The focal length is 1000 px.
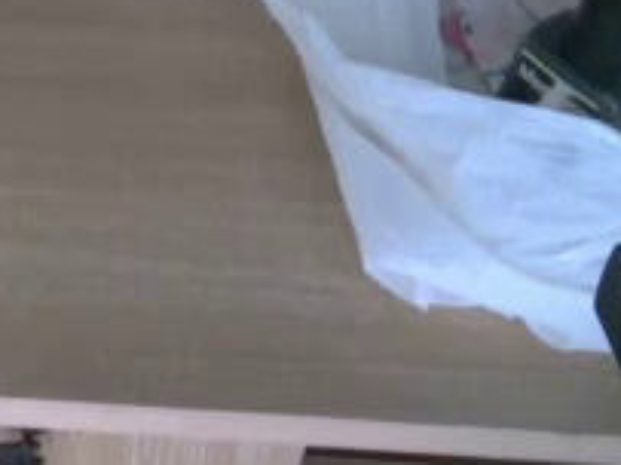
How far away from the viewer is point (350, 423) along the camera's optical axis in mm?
473

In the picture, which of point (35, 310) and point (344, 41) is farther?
point (344, 41)

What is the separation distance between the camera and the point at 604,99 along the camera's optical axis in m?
0.495

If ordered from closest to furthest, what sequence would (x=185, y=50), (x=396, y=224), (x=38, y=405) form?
(x=38, y=405)
(x=396, y=224)
(x=185, y=50)

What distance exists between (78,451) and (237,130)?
0.199 meters

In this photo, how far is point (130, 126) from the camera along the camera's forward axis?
56.7cm

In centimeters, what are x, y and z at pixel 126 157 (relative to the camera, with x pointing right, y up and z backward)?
(-10.0, 4.1, -55.1)

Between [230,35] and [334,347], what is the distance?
225mm

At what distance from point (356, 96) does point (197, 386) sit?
0.157m

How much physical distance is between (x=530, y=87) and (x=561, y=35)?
0.026 m

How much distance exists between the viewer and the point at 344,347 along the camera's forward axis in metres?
0.496

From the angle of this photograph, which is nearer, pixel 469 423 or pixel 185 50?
pixel 469 423

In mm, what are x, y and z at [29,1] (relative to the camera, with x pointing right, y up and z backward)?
(-174, 142, -621)

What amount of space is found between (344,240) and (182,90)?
0.444ft

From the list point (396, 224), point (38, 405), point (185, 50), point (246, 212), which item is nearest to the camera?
point (38, 405)

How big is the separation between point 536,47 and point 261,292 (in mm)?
170

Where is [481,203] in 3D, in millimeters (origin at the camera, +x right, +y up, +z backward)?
(72, 11, -473)

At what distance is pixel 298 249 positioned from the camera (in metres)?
0.530

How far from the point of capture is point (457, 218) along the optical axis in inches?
18.92

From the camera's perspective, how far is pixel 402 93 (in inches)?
19.11

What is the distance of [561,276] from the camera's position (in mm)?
472

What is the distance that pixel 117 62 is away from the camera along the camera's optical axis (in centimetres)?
59.8

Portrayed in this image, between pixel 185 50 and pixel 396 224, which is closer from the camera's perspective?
pixel 396 224
